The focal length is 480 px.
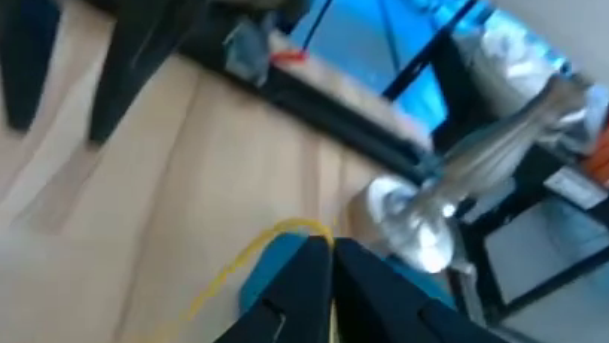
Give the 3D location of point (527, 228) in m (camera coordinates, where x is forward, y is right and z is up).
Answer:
(2.828, 1.295, -0.334)

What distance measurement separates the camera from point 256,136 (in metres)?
0.540

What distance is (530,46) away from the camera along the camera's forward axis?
1355 mm

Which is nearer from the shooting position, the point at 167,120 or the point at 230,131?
the point at 167,120

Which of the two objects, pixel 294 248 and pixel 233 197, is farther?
pixel 233 197

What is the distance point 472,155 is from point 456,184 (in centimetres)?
3.4

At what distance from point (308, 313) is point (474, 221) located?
81.45 inches

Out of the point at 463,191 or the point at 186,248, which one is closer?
the point at 186,248

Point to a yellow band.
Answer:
(228,270)

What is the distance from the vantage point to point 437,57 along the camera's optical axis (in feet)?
4.571

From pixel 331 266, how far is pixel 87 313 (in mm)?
273

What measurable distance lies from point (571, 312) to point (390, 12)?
8.722 ft

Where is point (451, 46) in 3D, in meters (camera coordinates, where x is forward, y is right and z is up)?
(1.334, 0.400, 0.338)

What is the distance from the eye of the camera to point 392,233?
0.509 m

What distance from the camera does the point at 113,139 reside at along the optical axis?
16.38 inches

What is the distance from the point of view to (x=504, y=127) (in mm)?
462

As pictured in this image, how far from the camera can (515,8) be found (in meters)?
0.360

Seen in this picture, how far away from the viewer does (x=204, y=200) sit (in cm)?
43.2
